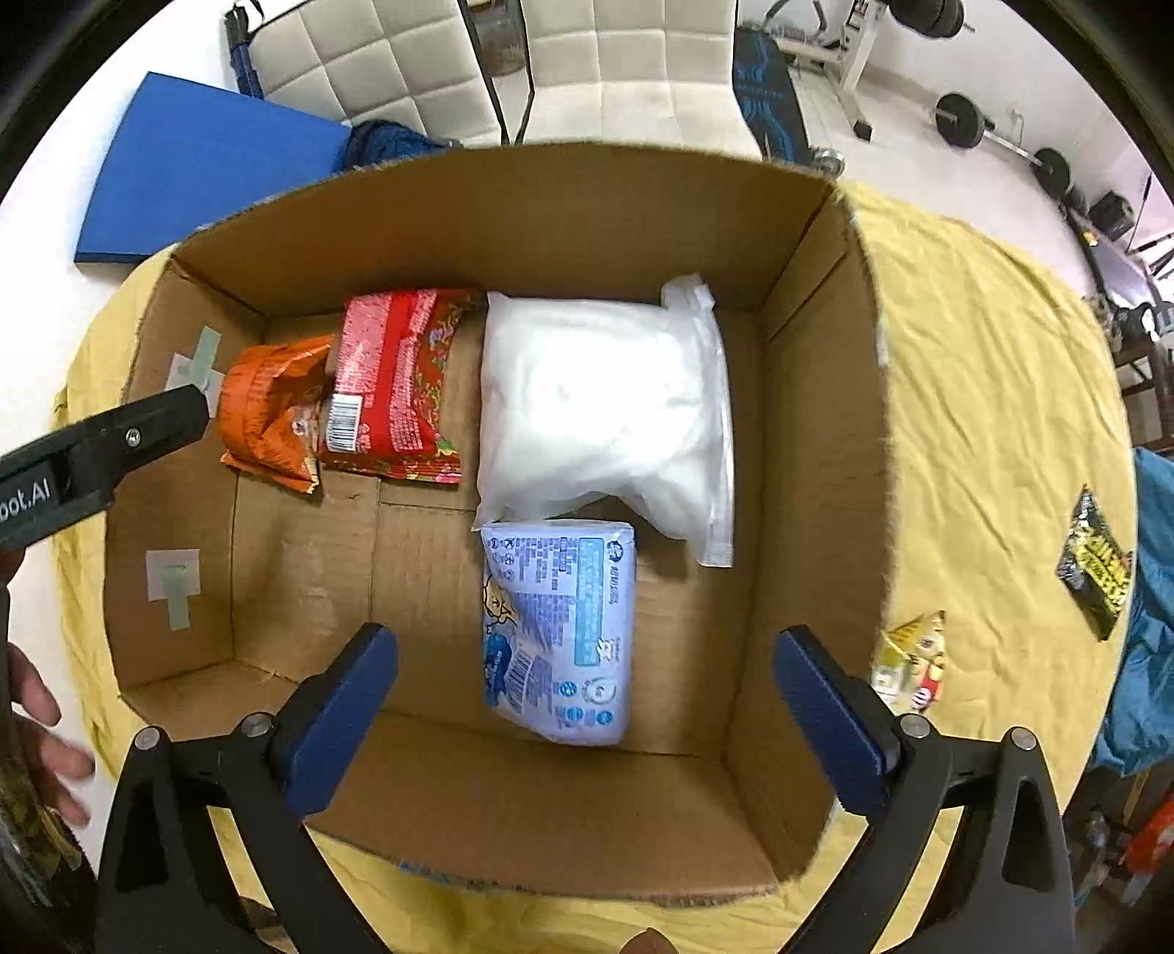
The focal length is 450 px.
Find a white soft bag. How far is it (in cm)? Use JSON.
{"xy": [594, 410], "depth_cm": 15.6}
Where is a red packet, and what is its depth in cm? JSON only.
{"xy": [396, 382], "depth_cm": 18.9}
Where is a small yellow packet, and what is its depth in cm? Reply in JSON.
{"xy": [914, 657], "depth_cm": 16.2}
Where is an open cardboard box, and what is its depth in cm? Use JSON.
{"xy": [815, 410], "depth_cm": 15.1}
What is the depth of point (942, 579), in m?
0.198
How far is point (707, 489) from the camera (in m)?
0.164
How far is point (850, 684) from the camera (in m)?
0.075
